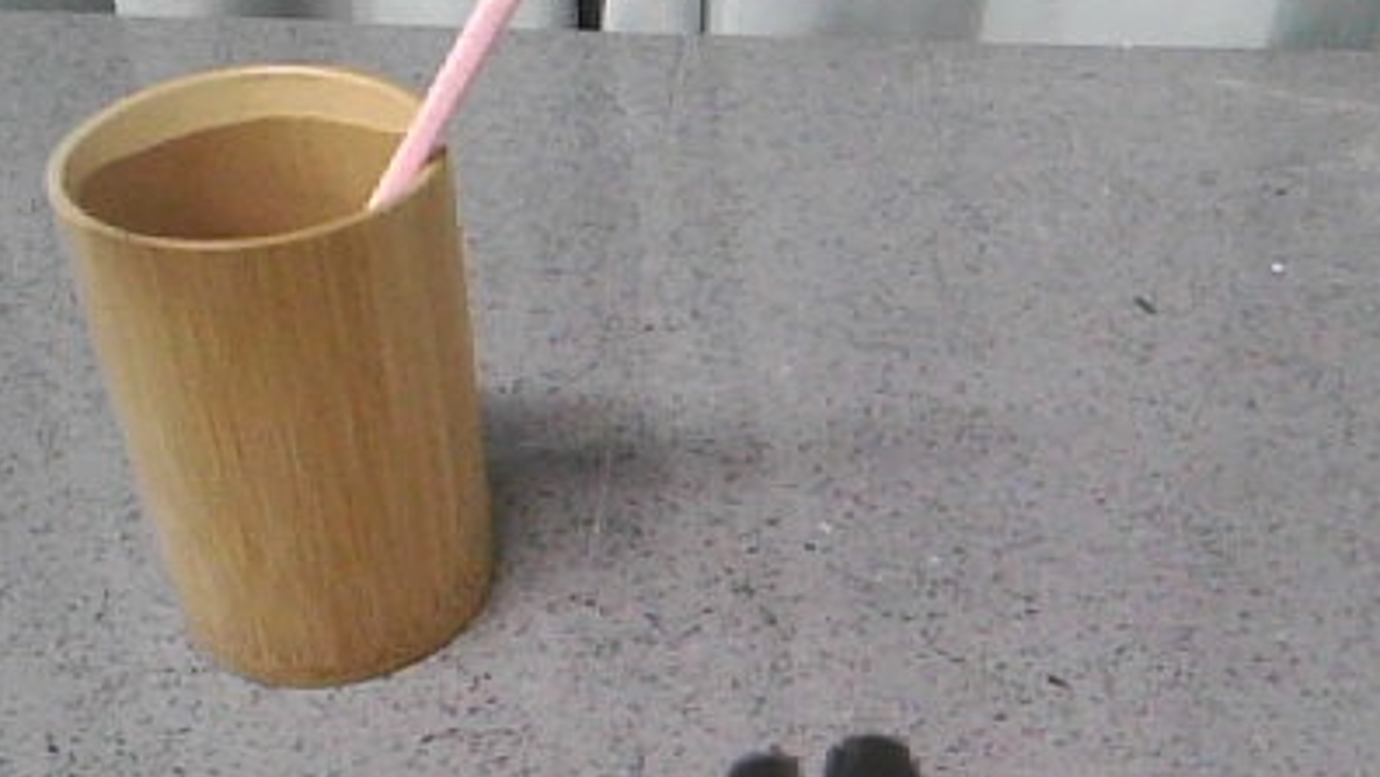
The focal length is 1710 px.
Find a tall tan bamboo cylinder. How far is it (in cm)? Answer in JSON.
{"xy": [280, 329], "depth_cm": 35.3}
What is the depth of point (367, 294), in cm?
35.9
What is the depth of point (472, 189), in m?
0.609
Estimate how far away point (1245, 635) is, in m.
0.445
